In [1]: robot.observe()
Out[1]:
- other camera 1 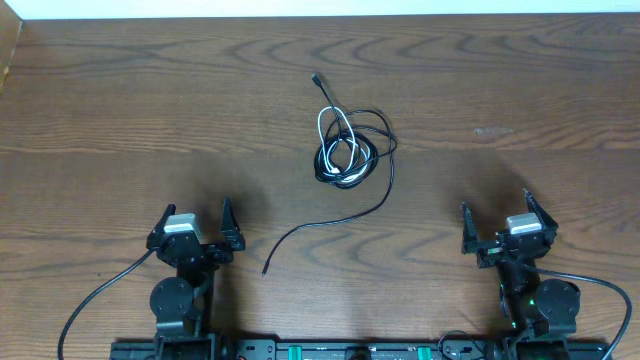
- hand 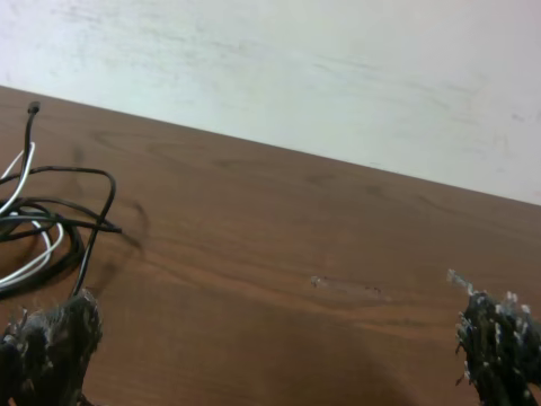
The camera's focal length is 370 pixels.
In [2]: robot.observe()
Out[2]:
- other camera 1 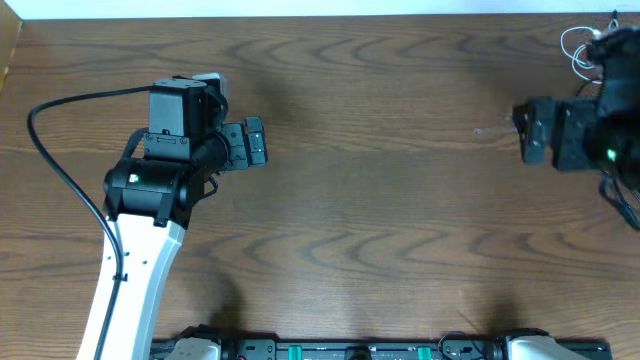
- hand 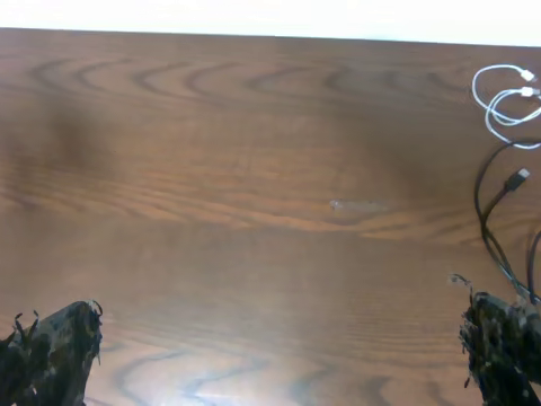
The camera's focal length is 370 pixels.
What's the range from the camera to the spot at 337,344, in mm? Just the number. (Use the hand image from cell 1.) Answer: 301
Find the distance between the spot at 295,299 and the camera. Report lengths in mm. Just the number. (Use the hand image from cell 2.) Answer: 504
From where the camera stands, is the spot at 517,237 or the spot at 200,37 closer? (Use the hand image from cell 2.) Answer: spot at 517,237
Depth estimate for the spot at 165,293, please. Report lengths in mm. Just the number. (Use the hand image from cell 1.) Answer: 316
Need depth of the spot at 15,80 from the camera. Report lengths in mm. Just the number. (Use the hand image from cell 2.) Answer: 653
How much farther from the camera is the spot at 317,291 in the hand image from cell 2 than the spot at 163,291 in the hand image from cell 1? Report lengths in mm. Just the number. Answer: 187
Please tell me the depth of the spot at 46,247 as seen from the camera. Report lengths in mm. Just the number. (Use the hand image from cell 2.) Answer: 550
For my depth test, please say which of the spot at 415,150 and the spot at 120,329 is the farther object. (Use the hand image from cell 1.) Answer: spot at 415,150
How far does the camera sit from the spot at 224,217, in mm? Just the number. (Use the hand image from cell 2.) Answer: 548
